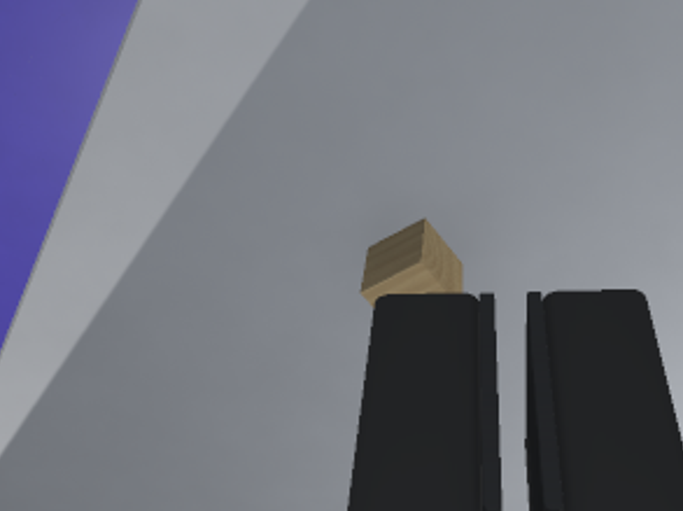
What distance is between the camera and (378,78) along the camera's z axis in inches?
17.73

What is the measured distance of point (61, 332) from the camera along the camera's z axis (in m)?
0.58

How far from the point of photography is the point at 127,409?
0.61 metres

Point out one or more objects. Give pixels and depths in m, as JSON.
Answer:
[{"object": "block", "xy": [411, 264], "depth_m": 0.473}]

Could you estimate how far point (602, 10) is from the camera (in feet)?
1.35
